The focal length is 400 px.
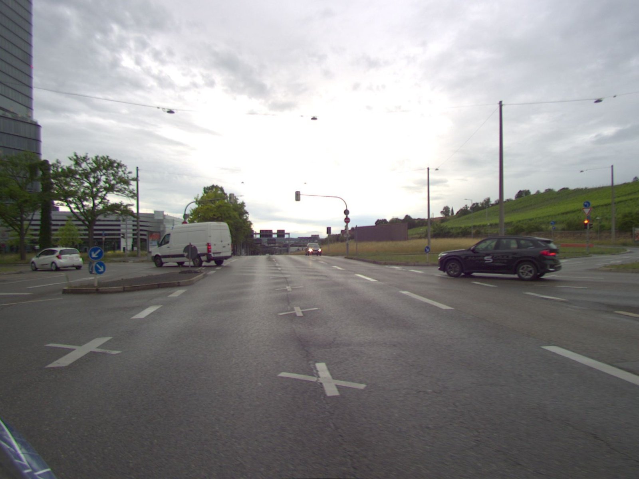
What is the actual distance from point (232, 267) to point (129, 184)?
1207 inches

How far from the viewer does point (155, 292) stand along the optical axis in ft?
39.3

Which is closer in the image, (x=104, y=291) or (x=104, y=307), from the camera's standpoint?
(x=104, y=307)

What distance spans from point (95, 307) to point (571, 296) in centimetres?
1160

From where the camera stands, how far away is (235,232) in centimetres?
2448

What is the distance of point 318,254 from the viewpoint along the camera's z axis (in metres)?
46.6

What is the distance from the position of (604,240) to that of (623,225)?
4.87 m

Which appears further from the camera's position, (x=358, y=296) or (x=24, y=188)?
(x=24, y=188)

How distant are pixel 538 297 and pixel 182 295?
9.42 metres

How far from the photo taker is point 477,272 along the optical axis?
15.3 m

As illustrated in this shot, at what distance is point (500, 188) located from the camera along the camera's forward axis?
30368 mm

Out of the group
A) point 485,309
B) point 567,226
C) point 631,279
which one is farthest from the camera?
point 567,226

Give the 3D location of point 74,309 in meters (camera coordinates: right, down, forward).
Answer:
(-5.58, 1.57, 9.19)

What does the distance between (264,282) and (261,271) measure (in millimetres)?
4561

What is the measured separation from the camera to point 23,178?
49.9m

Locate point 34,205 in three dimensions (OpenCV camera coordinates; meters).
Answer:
(-30.99, -3.61, 43.98)

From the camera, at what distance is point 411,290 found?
11473 mm

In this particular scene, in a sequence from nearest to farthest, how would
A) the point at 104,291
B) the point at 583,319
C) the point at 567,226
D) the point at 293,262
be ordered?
the point at 583,319 → the point at 104,291 → the point at 293,262 → the point at 567,226

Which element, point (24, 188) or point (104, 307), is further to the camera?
point (24, 188)

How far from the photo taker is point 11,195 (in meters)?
45.3

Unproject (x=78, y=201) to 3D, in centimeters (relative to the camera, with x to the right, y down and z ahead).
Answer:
(-2702, -411, 4516)

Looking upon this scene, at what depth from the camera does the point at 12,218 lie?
48.2 meters

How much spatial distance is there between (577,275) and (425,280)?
6231 mm
